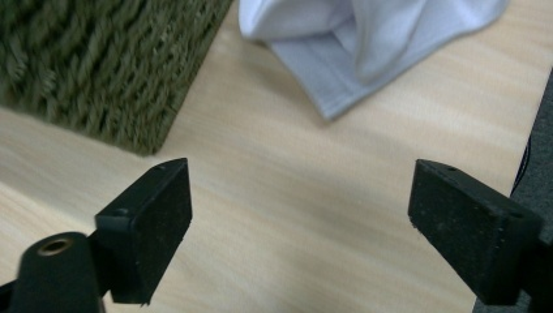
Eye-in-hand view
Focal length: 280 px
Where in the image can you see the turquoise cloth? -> Can't see any turquoise cloth
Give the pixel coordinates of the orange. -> Not visible
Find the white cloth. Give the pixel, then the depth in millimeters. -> 365,39, 133 millimeters
